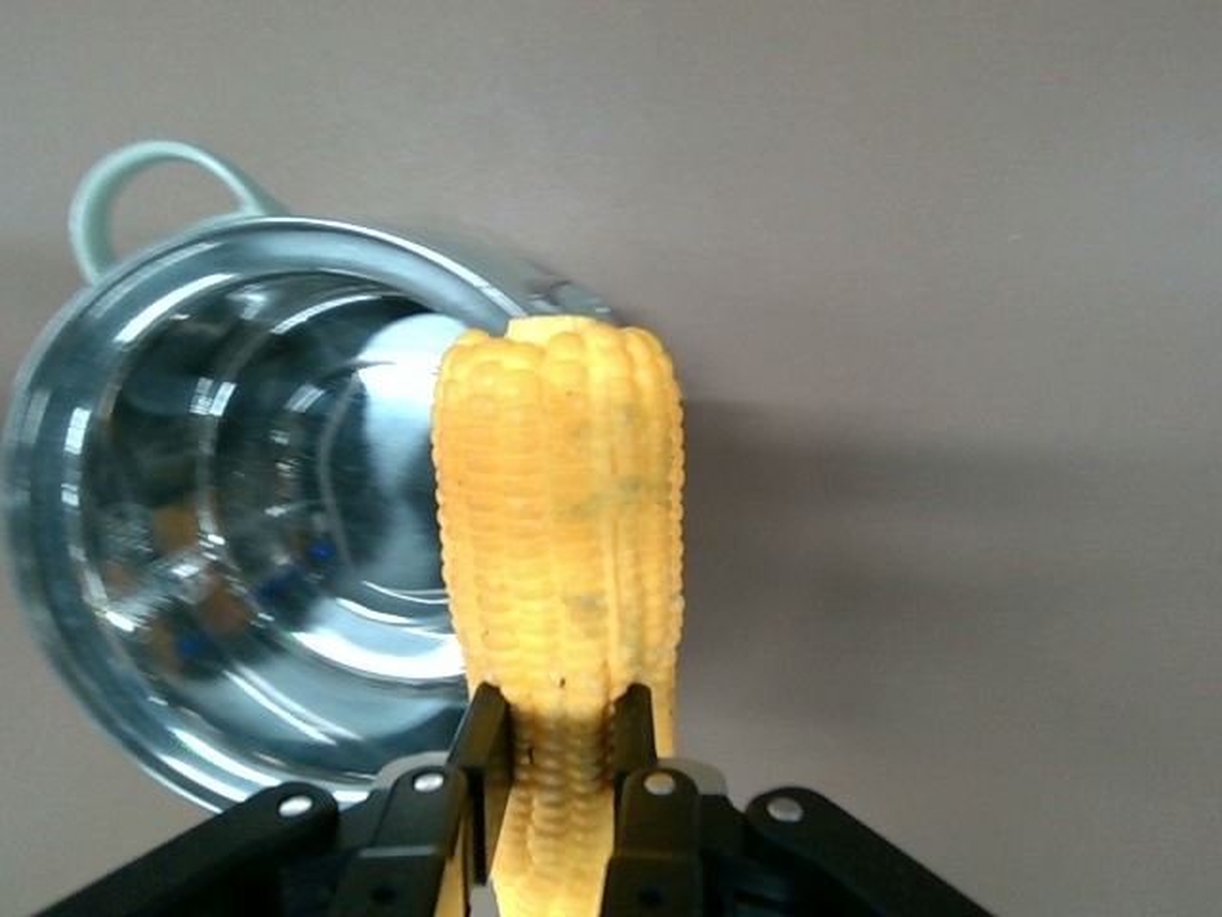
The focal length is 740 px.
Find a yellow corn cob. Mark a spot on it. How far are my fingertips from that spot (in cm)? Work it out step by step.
Where the fingertips would meet: at (567, 730), depth ≈ 16.4 cm
Yellow corn cob: at (558, 535), depth ≈ 14.1 cm
Forward = object depth - fingertip depth = 14.1 - 16.4 = -2.3 cm
Right of the fingertips ≈ 0.0 cm
Down from the fingertips ≈ -4.6 cm
Straight-line distance = √(forward² + right² + down²) = √((-2.3)² + 0.0² + (-4.6)²) = 5.1 cm
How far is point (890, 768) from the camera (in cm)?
41.6
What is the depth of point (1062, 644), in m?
0.39
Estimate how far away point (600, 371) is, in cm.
13.6
